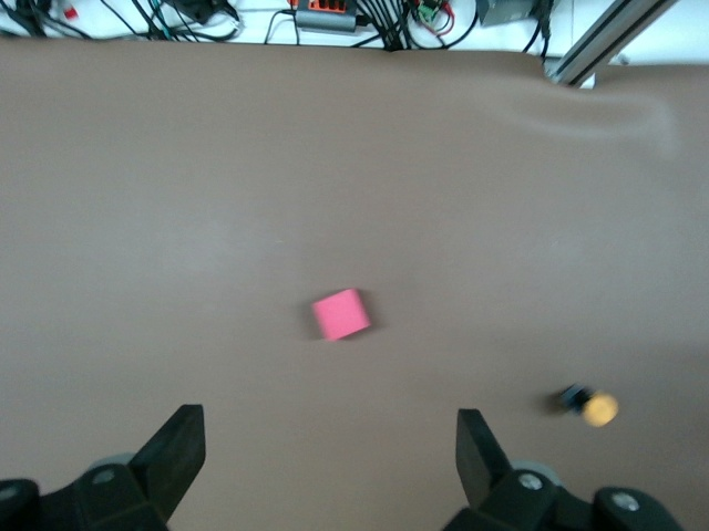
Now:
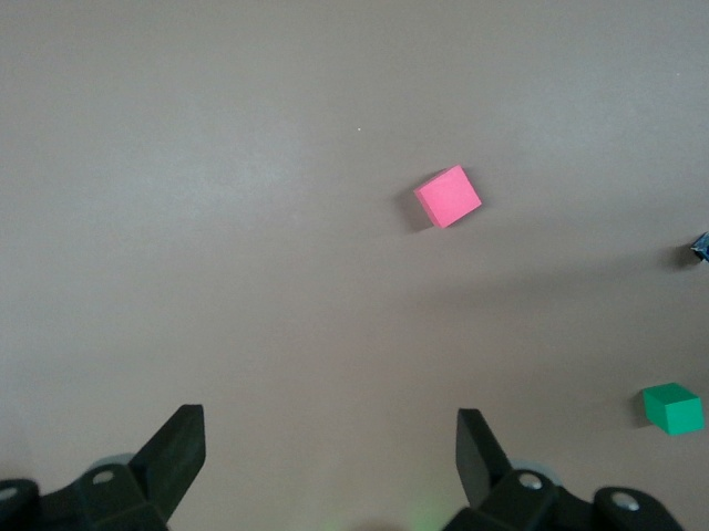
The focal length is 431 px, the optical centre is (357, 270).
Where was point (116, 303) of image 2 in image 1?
[25, 356]
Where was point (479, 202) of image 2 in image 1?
[368, 323]
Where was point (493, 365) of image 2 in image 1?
[366, 479]
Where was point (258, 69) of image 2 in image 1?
[202, 177]
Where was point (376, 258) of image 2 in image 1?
[272, 356]
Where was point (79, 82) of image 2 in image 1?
[49, 160]
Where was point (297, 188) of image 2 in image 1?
[214, 282]
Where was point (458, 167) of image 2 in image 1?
[353, 290]
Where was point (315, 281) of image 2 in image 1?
[213, 368]
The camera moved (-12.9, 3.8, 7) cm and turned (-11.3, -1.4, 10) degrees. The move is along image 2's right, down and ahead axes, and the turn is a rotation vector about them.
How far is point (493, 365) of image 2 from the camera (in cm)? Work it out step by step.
Match in image 1: (366, 479)
Lens distortion: small
Without the rotation = (366, 479) rotated by (11.3, 1.4, -10) degrees = (402, 377)
Disparity in x = 402 − 493 = -91 px
Pixels from centre = 402 − 357 = 45 px
Depth = (focal length × move right − pixels from centre × move ahead) ÷ disparity = (431 × (-12.9) − 45 × 7) ÷ (-91) = (-5559.9 − 315) ÷ (-91) = -5874.9 ÷ (-91) = 64.6 cm
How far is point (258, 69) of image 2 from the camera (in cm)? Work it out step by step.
Match in image 1: (202, 177)
Lens distortion: small
Without the rotation = (202, 177) rotated by (11.3, 1.4, -10) degrees = (183, 114)
Disparity in x = 183 − 258 = -75 px
Pixels from centre = 183 − 357 = -174 px
Depth = (focal length × move right − pixels from centre × move ahead) ÷ disparity = (431 × (-12.9) − (-174) × 7) ÷ (-75) = (-5559.9 − (-1218)) ÷ (-75) = -4341.9 ÷ (-75) = 57.9 cm
